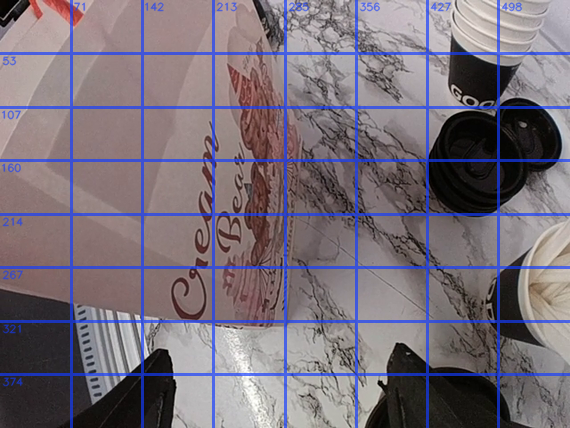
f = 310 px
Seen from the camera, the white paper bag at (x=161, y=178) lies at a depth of 3.8 inches.
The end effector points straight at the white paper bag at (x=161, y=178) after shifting 1.5 inches to the left and 2.2 inches up.
